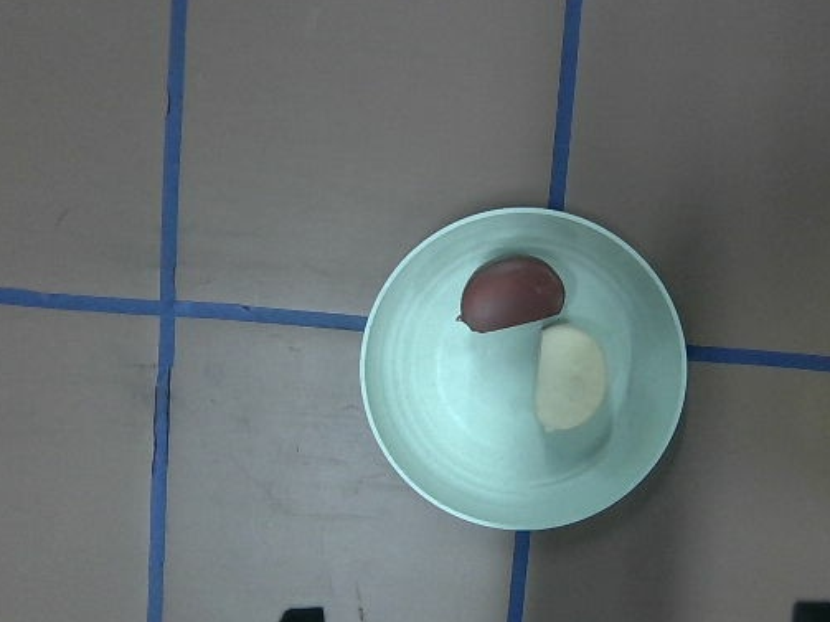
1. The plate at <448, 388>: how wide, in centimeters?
20.0 cm.
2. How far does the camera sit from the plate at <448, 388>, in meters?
0.493 m.
